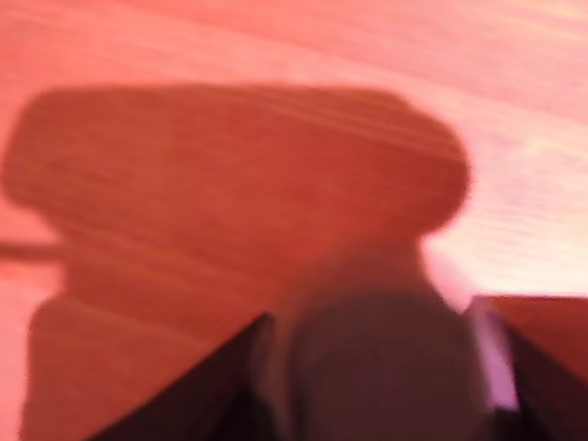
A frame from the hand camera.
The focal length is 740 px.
Tell me which of the small dark rounded coffee capsule at pixel (379, 383) and the spot at (281, 255) sits nearer to the lens.

the small dark rounded coffee capsule at pixel (379, 383)

how far is the spot at (281, 255) from the small dark rounded coffee capsule at pixel (379, 383) in real life
Give it in metres.

0.049 m

Distance between the spot at (526, 62) and the spot at (95, 103) please
Give it in metres.

0.087 m

How far away from the viewer does the spot at (71, 57) sit in metres?

0.156 m

Estimate how far from the lens the spot at (526, 62) is. Give it in metres.

0.141 m

How far is the spot at (580, 347) from where the picture was taken in metres?

0.134 m

how far is it the spot at (312, 389) to the spot at (71, 57)
Give it in metres.

0.091 m

